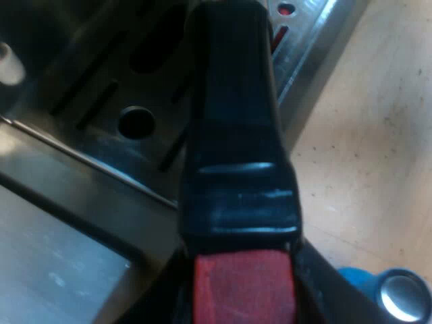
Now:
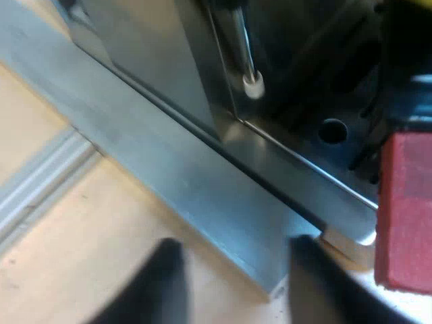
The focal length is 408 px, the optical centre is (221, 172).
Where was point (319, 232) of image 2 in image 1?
[129, 264]
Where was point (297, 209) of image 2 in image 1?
[99, 236]
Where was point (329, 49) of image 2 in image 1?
[125, 20]
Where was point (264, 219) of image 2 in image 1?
[48, 259]
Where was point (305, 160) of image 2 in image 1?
[103, 165]
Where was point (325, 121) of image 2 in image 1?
[125, 111]
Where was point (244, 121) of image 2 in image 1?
[13, 122]
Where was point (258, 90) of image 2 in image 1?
[15, 73]
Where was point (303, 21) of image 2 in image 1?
out of view
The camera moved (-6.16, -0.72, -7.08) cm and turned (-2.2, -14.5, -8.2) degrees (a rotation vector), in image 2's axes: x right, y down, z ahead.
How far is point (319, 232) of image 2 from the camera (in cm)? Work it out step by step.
Same point in image 1: (129, 264)
Lens distortion: small
With the camera's turn undone = (129, 264) rotated by (2.2, 14.5, 8.2) degrees = (223, 239)
Disparity in x = 223 - 319 = -96 px
Pixels from centre = 223 - 221 = 2 px
Depth = (focal length * move right - pixels from centre * move ahead) / disparity = (408 * (-6.16) - 2 * (-7.08)) / (-96) = (-2513.28 - (-14.16)) / (-96) = -2499.12 / (-96) = 26.0 cm
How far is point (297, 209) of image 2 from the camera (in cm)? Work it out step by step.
Same point in image 1: (99, 236)
Lens distortion: small
With the camera's turn undone = (99, 236) rotated by (2.2, 14.5, 8.2) degrees = (199, 208)
Disparity in x = 199 - 297 = -98 px
Pixels from centre = 199 - 221 = -22 px
Depth = (focal length * move right - pixels from centre * move ahead) / disparity = (408 * (-6.16) - (-22) * (-7.08)) / (-98) = (-2513.28 - 155.76) / (-98) = -2669.04 / (-98) = 27.2 cm
